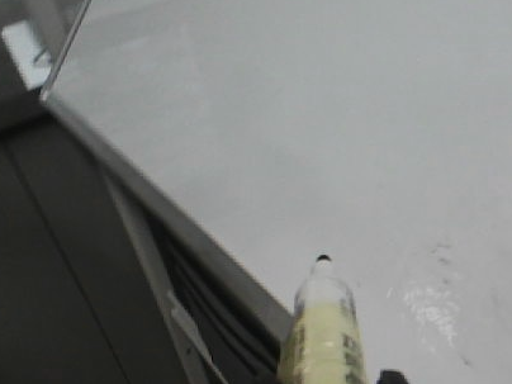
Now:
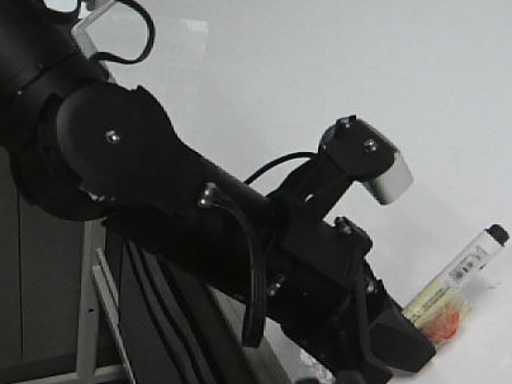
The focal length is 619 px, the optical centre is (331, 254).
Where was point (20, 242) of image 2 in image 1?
[94, 310]
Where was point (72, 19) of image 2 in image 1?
moved
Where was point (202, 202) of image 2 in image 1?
moved
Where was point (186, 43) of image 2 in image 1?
[154, 47]
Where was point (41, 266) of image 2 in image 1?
[123, 326]
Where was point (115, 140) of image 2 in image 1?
moved
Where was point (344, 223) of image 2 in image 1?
moved
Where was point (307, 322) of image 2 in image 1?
moved
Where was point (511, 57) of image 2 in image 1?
out of view
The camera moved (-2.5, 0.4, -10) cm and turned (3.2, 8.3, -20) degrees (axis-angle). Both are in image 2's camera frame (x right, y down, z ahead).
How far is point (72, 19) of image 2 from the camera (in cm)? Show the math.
Same point in image 1: it moved, so can't triangulate
Depth ≈ 27.9 cm
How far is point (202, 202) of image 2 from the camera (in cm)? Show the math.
Same point in image 1: it moved, so can't triangulate
Depth ≈ 28.9 cm
